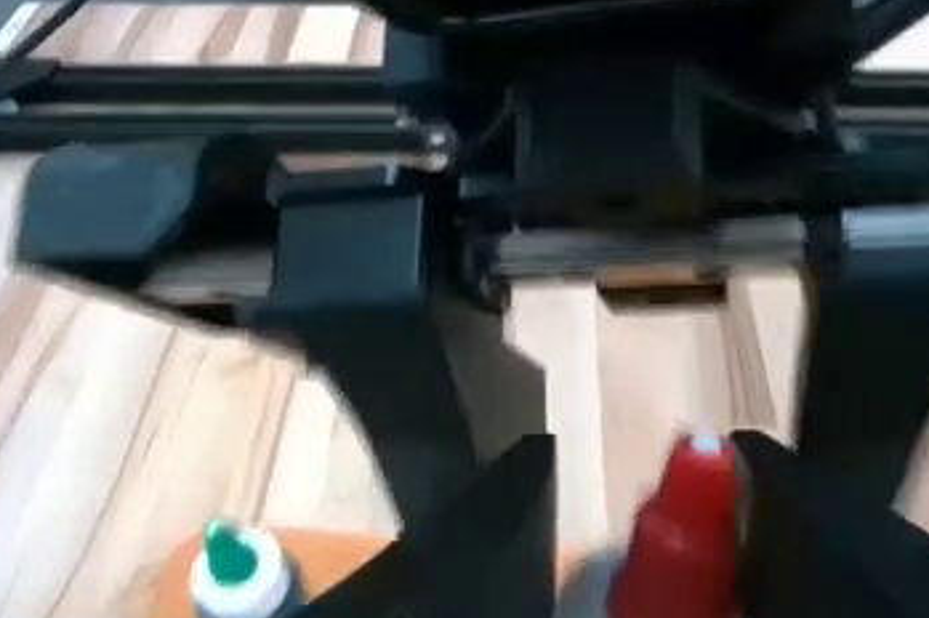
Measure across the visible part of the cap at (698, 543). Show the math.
Real size ≈ 1.1 cm
Edges: (632, 543), (738, 543)
Apparent size = 738 - 632 = 106 px
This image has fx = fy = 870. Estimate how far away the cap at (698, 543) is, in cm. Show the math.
Distance = focal length × real size / apparent size = 870 × 1.1 / 106 = 9.0 cm
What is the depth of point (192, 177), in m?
0.122
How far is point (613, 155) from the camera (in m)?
0.109
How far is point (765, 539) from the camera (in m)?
0.087
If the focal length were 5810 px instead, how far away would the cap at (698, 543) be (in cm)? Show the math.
Distance = focal length × real size / apparent size = 5810 × 1.1 / 106 = 60.3 cm
